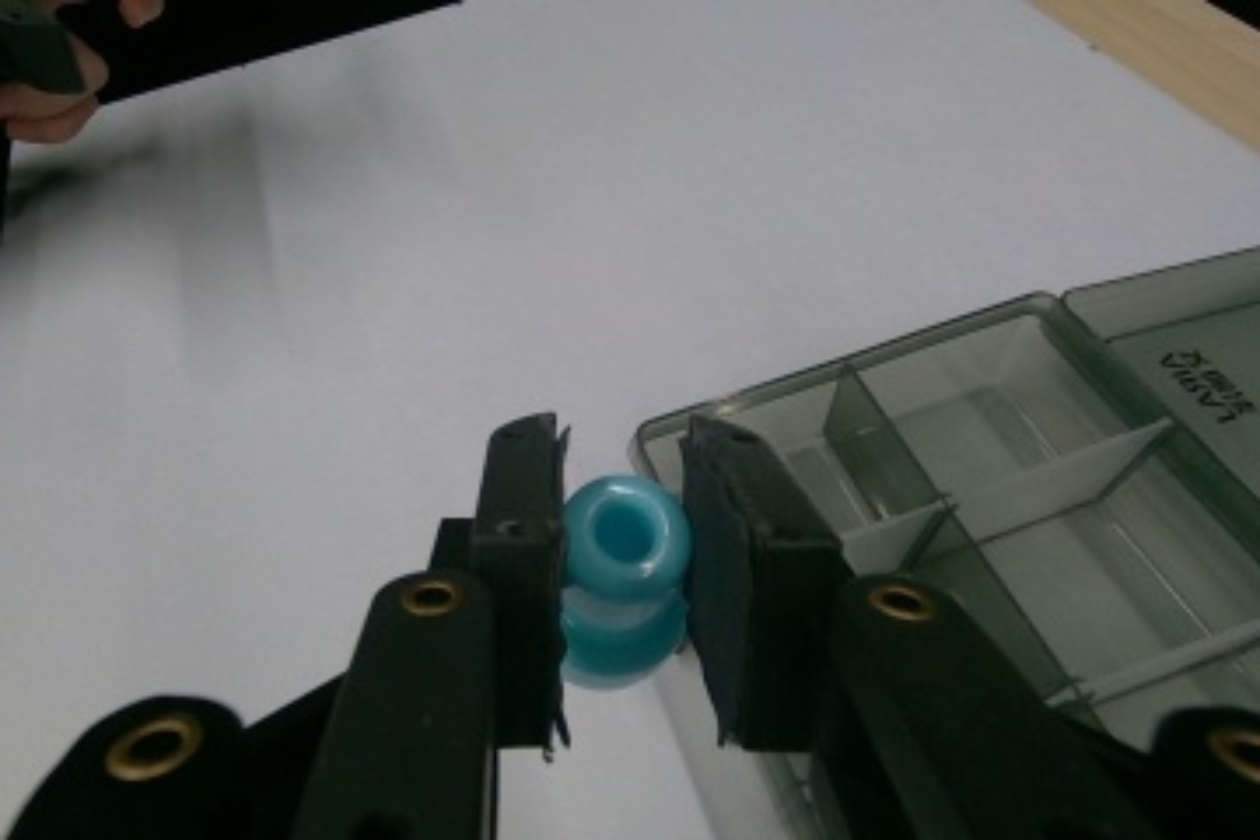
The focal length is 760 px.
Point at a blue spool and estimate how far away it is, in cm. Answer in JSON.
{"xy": [624, 607], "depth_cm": 9.2}
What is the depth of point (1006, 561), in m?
0.217
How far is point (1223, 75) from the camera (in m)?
0.336
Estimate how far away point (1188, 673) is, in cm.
19.4
